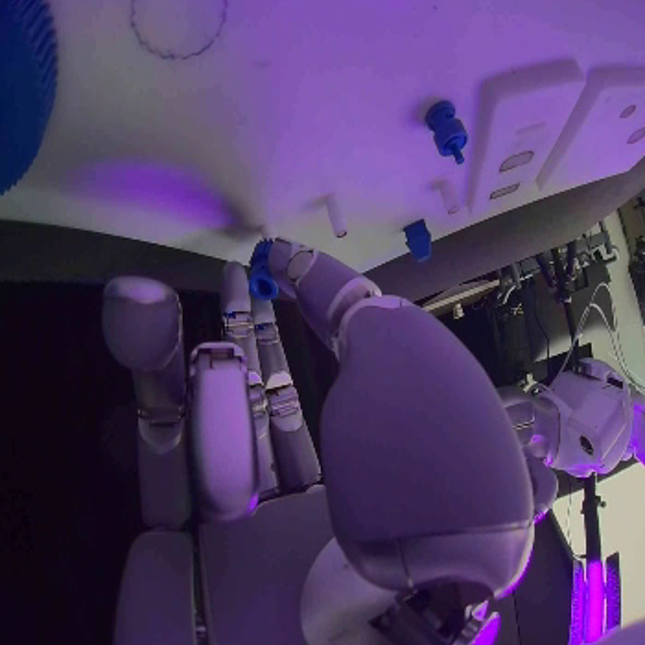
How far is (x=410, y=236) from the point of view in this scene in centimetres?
20.1

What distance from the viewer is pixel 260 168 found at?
0.330 feet

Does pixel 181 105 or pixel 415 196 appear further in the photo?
pixel 415 196

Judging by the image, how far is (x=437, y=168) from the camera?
0.132 m

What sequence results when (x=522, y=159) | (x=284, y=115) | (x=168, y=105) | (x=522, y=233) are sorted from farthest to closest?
(x=522, y=233) > (x=522, y=159) > (x=284, y=115) > (x=168, y=105)

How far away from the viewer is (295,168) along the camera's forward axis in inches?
4.25

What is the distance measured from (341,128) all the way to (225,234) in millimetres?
81

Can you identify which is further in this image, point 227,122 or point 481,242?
point 481,242

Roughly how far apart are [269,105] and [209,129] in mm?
22

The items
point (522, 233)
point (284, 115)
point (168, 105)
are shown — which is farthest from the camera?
point (522, 233)

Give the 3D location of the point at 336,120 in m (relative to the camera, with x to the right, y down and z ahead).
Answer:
(0.005, -0.065, 0.088)

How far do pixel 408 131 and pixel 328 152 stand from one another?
39 mm

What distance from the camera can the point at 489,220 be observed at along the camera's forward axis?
226 mm

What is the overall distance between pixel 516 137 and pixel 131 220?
0.196 m

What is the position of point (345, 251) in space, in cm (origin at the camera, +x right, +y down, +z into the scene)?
(2.0, -5.0, 21.6)

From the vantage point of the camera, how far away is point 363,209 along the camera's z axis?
0.521 feet

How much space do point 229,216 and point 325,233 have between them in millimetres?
73

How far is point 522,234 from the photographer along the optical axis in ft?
0.990

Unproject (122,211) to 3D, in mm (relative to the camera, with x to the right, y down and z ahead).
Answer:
(-88, -41, 86)

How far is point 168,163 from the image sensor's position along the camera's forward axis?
3.06 inches

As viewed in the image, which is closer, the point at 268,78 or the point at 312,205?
the point at 268,78

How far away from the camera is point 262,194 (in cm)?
11.7

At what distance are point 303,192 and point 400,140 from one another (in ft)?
0.177
